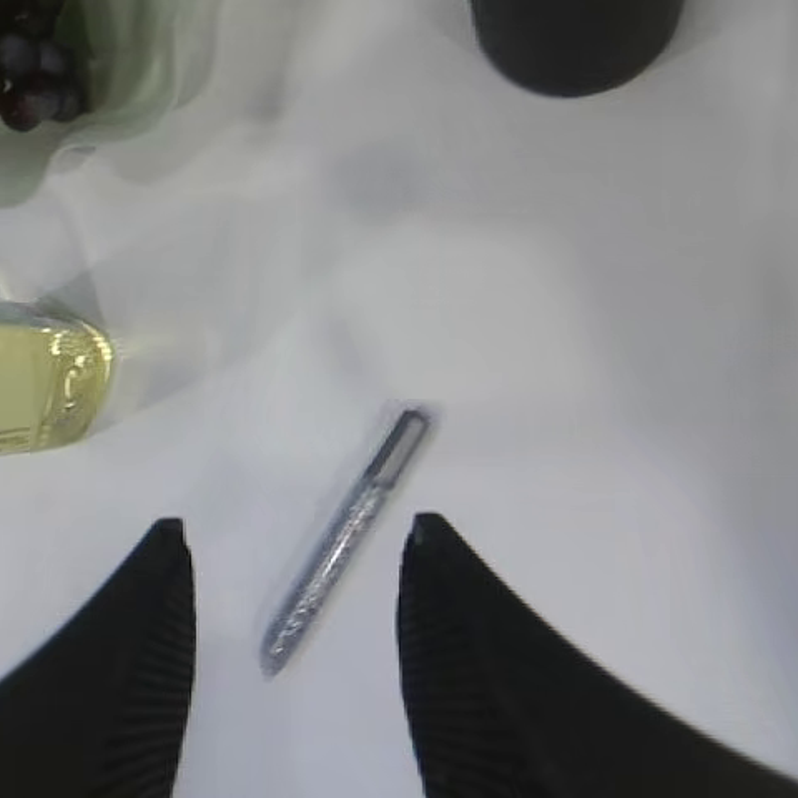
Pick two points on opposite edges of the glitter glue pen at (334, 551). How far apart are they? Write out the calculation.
Actual size ≈ 12.9 cm
Endpoints: (263, 668), (420, 410)
Size in pixels = sqrt((420 - 263)^2 + (668 - 410)^2) = 302 px
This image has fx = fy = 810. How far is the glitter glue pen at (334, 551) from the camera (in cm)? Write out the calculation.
Distance = focal length * actual size / size in pixels = 810 * 12.9 / 302 = 34.6 cm
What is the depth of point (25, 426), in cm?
34.0
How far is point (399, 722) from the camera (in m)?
0.340
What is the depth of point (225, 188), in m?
0.368
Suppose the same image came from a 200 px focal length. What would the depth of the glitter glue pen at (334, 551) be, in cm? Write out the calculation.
Distance = focal length * actual size / size in pixels = 200 * 12.9 / 302 = 8.5 cm
